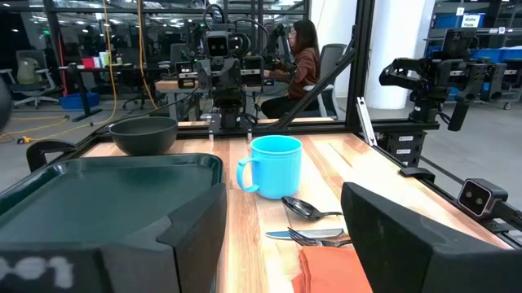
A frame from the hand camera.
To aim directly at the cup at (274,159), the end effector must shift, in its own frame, down.
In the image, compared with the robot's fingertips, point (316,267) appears lower.
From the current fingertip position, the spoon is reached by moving 44 mm to the right, 160 mm down and 244 mm forward.
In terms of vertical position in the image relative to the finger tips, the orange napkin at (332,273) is further down.
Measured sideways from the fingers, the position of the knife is 75 mm to the right.
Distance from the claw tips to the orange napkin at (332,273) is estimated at 212 mm.
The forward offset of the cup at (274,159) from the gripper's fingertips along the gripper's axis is 281 mm.
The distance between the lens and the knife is 364 mm.
